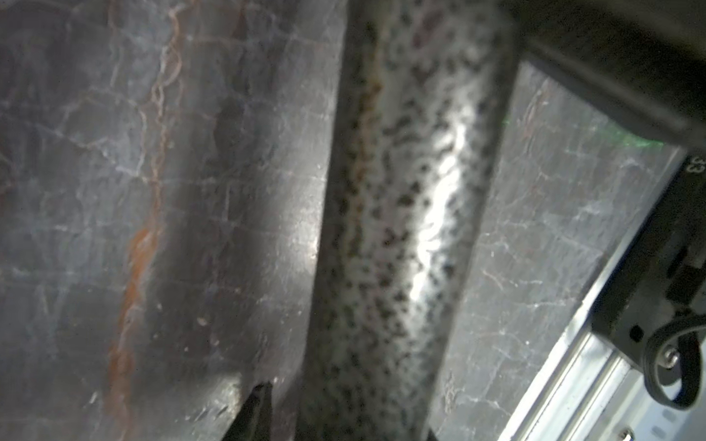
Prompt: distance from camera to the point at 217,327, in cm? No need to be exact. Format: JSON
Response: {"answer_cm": 10}

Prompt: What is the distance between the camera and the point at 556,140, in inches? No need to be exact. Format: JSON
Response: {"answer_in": 5}

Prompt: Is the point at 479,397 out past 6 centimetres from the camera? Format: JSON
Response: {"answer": true}

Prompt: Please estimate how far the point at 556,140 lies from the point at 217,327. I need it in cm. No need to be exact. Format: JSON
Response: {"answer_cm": 14}

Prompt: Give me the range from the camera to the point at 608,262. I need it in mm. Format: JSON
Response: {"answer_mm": 158}

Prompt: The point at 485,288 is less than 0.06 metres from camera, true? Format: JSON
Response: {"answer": false}

